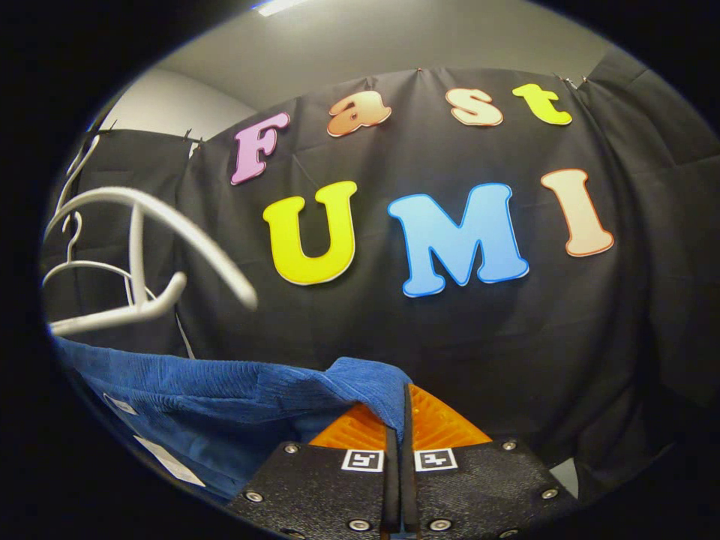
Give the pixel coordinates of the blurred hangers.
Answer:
[136,236]

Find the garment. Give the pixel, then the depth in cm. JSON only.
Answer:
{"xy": [233, 391], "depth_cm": 11.5}

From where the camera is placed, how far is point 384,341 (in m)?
0.571

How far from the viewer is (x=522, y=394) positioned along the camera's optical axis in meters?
0.440

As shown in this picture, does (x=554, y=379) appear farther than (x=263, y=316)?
No

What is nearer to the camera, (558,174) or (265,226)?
(558,174)

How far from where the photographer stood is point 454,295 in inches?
21.18

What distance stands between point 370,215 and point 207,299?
653 mm

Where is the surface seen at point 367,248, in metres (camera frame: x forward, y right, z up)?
(0.609, 0.019, 0.062)

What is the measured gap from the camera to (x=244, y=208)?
0.750m

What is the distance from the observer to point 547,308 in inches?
17.90

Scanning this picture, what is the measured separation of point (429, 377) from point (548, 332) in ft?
1.102

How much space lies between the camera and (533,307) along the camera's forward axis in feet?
1.537

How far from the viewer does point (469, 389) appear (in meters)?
0.493

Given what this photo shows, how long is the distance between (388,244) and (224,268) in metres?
0.558

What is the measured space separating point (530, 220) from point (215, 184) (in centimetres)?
113.8

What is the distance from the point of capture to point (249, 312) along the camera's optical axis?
679 millimetres

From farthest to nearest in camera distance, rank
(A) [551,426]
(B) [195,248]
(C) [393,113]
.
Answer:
(B) [195,248] → (C) [393,113] → (A) [551,426]

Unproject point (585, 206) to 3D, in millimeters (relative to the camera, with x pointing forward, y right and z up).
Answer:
(414, 599, 208)
